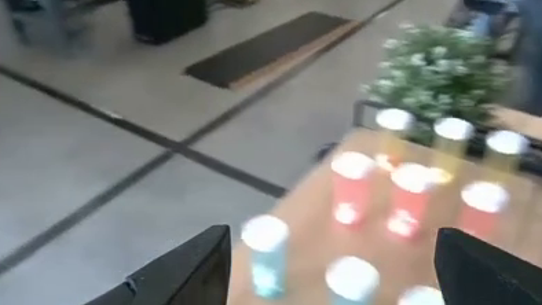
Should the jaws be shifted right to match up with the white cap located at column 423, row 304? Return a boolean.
true
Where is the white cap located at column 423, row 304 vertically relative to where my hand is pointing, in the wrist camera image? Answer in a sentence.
In the wrist camera image, the vertical offset of the white cap located at column 423, row 304 from the gripper's pointing line is 0.102 metres down.
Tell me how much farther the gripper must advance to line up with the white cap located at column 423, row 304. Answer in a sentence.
Only counting the approach direction, the white cap located at column 423, row 304 is forward of the fingertip plane by 0.116 metres.
